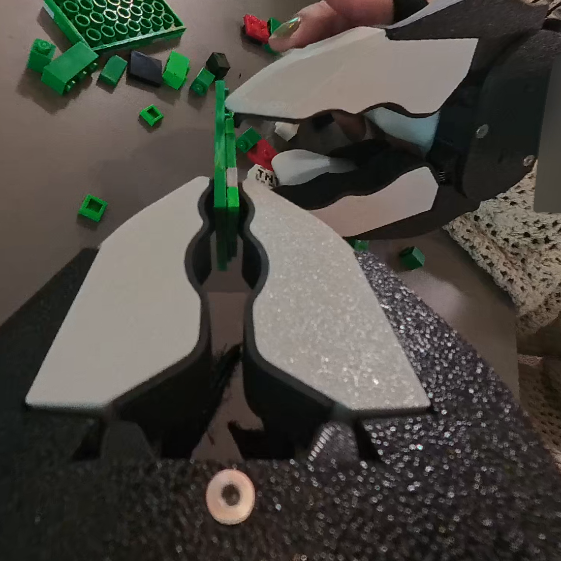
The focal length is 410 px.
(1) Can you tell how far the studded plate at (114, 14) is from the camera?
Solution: 168 mm
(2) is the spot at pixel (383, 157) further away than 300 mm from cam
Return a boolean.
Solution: false
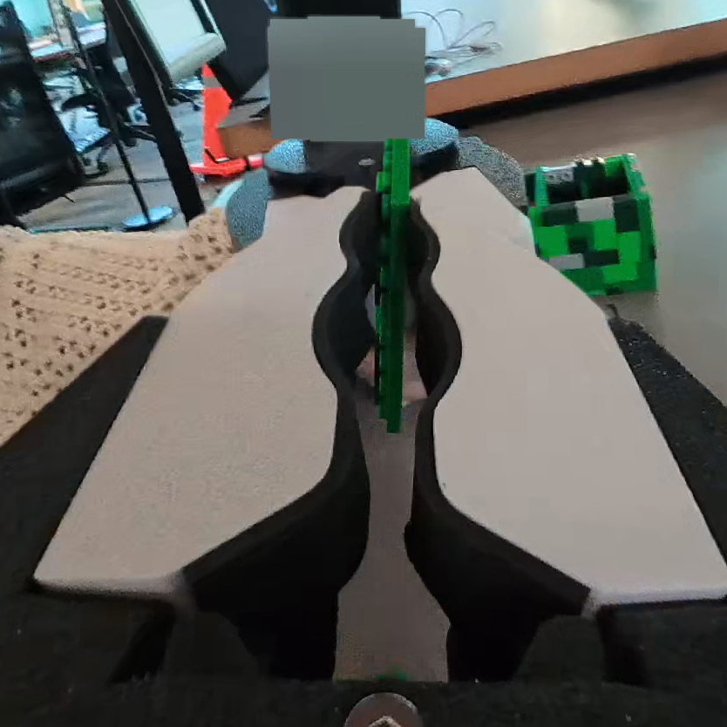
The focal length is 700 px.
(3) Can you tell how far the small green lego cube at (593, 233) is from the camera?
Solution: 320 mm
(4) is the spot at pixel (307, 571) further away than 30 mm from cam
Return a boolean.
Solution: true
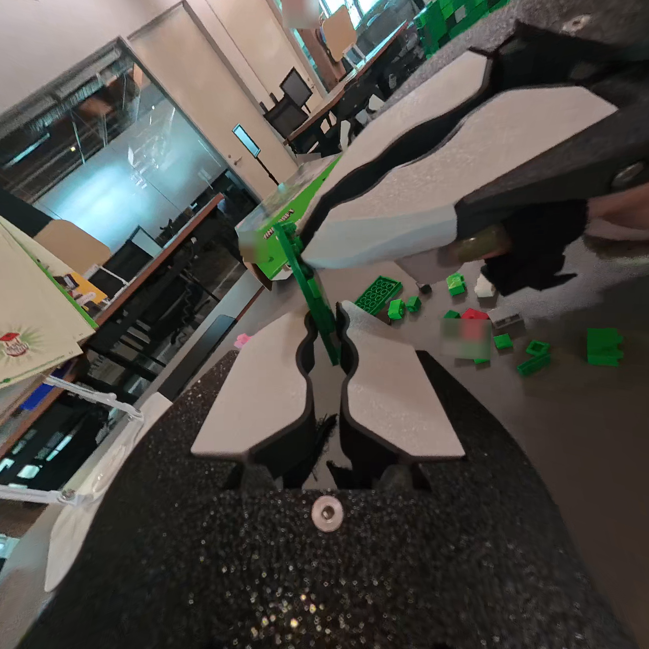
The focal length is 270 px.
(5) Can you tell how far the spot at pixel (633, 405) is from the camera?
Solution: 116 mm
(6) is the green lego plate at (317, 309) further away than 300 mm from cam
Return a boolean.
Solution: false
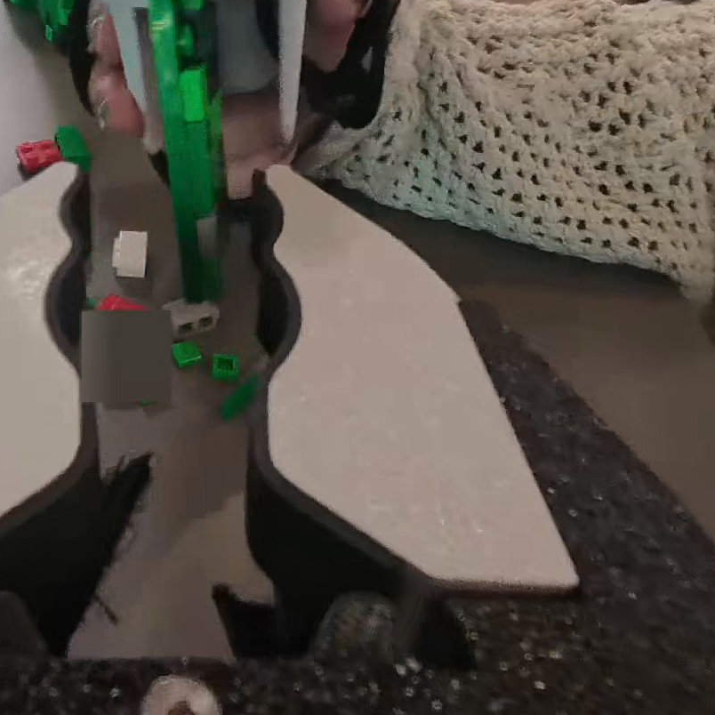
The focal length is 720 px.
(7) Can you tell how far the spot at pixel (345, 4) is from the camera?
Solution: 171 mm
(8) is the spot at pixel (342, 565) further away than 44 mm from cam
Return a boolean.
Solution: true
